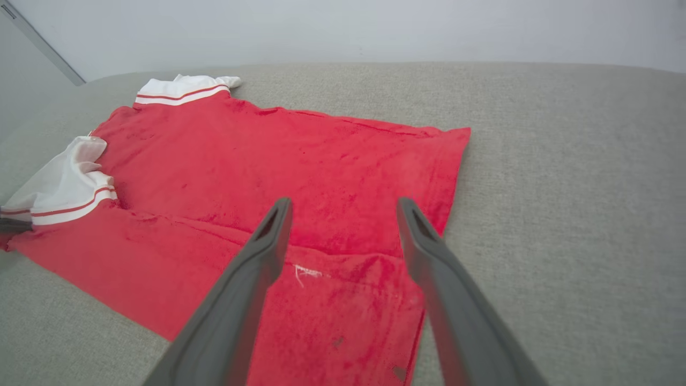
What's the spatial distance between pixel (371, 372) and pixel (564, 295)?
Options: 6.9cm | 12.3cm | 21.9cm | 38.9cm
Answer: 12.3cm
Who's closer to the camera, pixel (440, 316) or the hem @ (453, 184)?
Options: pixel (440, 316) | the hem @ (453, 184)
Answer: pixel (440, 316)
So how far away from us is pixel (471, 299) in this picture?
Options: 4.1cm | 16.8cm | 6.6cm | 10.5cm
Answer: 6.6cm
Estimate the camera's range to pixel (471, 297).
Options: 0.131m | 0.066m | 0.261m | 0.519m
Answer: 0.066m
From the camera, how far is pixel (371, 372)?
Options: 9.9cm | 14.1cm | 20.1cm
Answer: 14.1cm
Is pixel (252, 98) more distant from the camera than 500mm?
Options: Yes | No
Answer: No
